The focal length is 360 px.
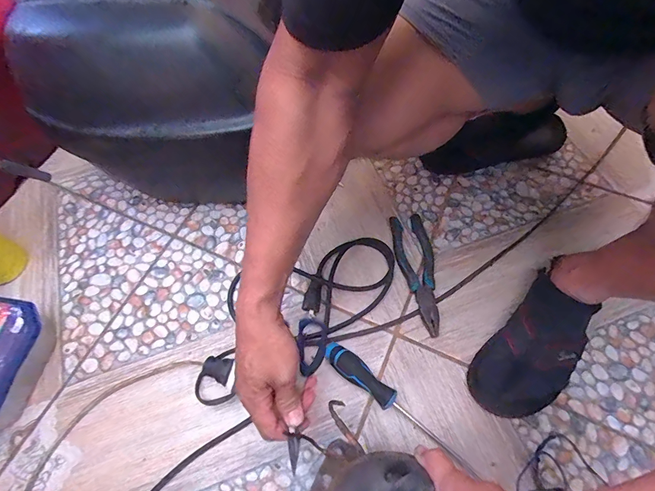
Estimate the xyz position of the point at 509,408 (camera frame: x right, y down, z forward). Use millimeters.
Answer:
(238, 214, 474)

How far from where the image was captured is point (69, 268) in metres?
0.603

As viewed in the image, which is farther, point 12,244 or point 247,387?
point 12,244

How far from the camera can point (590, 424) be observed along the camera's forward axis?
1.588 ft

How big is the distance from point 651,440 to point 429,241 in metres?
0.392

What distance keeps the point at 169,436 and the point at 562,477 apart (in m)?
0.509

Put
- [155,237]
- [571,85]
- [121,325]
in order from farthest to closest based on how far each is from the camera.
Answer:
[155,237] → [121,325] → [571,85]

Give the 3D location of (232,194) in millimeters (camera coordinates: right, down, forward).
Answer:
(-165, -88, 630)

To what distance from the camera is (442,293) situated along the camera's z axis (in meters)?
0.573

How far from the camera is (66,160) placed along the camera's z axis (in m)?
0.711

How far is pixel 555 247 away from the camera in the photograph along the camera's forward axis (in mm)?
600

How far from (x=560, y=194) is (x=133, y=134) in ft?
2.267

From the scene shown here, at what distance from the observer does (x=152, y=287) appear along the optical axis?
0.583 meters

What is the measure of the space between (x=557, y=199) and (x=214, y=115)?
58.6 centimetres

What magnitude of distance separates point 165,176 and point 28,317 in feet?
0.892

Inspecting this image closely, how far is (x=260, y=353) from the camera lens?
1.148 feet

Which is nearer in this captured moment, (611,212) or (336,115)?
(336,115)

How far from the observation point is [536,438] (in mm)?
477

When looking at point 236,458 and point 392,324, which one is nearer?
point 236,458

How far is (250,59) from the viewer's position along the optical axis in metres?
0.488

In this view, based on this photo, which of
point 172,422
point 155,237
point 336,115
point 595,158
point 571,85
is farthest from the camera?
point 595,158

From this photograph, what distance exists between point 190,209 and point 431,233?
425mm

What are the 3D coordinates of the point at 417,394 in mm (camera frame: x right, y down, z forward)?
(126, 208, 507)
